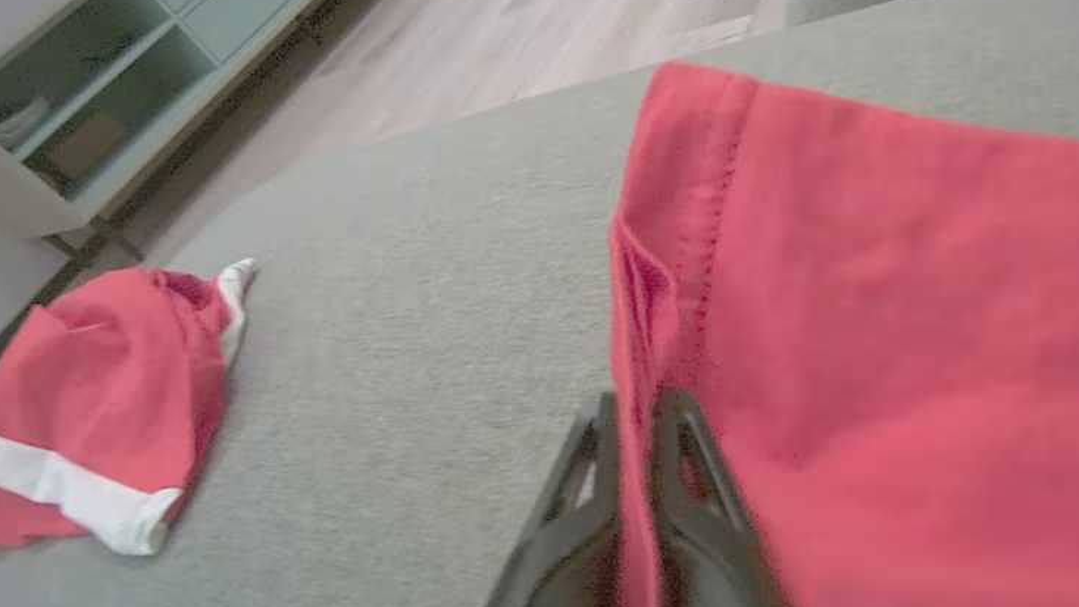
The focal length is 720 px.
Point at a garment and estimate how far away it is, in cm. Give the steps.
Location: (63, 456)
Endpoints: (48, 535), (115, 270)
Apparent span = √((115 - 48)² + (535 - 270)²) = 273 px
Real span ≈ 11.9 cm
Depth = focal length × real span / apparent span = 720 × 11.9 / 273 = 31.4 cm
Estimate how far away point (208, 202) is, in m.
1.812
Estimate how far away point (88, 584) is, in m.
0.273
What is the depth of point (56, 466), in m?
0.309
